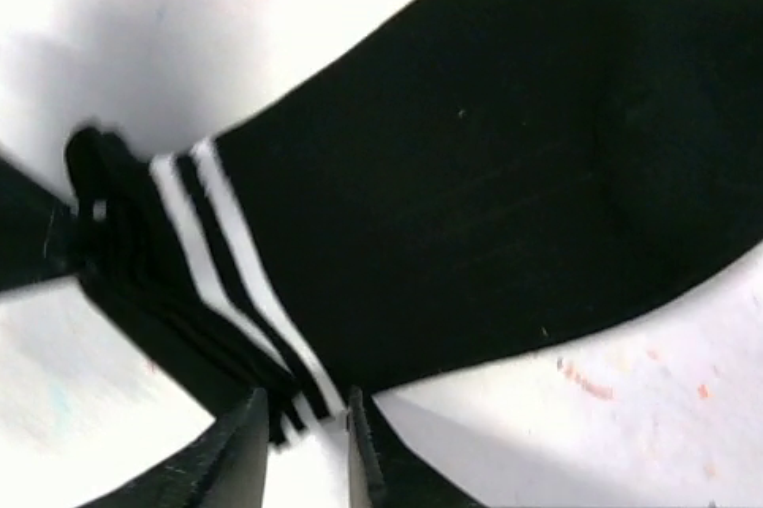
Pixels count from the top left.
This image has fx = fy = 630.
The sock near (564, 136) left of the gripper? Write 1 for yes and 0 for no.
0
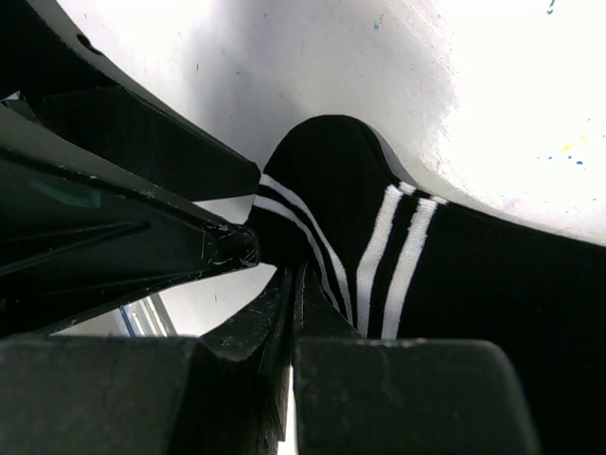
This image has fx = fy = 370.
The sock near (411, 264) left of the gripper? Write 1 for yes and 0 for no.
0
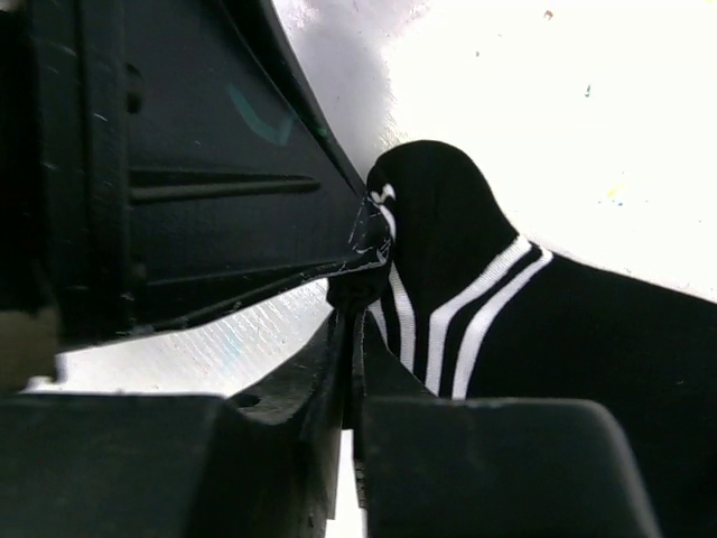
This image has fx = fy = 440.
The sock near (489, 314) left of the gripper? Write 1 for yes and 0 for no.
0
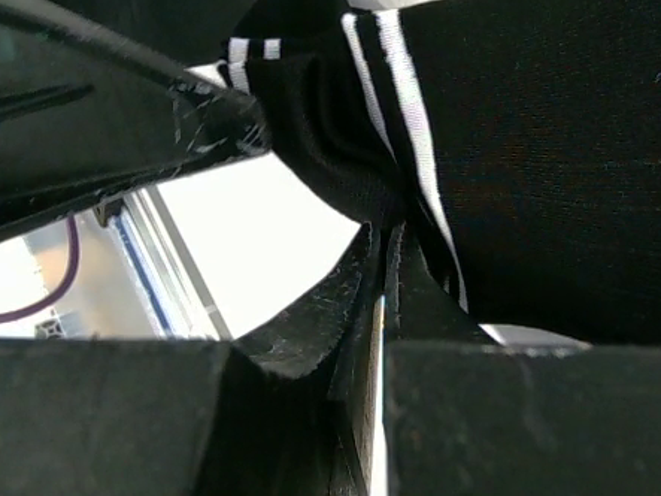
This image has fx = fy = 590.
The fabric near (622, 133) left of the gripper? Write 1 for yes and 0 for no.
0
